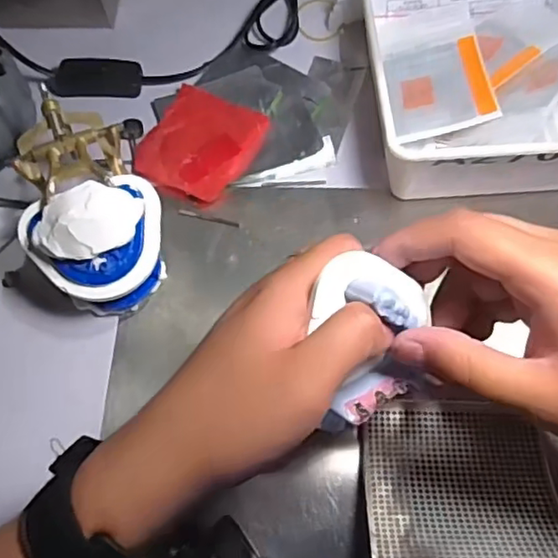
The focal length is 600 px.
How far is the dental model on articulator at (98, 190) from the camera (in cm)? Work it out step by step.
Opposite edges: (86, 116), (98, 316)
Real size ≈ 12.3 cm
Apparent size = √((98 − 86)² + (316 − 116)²) = 200 px
Distance from the camera = focal length × real size / apparent size = 600 × 12.3 / 200 = 36.9 cm
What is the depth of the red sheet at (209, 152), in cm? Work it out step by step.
Opposite edges: (222, 98), (166, 192)
Real size ≈ 7.7 cm
Apparent size = √((222 − 166)² + (192 − 98)²) = 109 px
Distance from the camera = focal length × real size / apparent size = 600 × 7.7 / 109 = 42.4 cm
